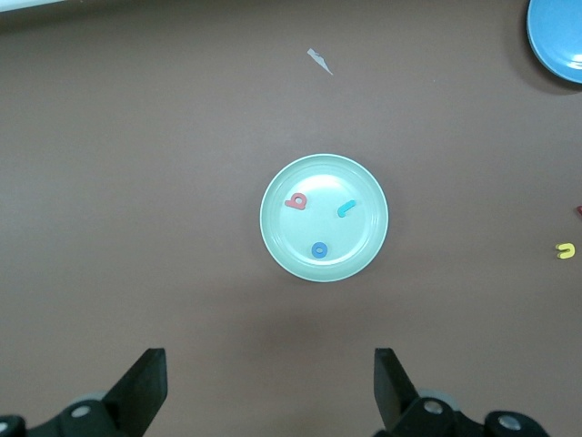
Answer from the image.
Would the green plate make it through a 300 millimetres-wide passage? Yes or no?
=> Yes
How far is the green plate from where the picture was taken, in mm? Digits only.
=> 563
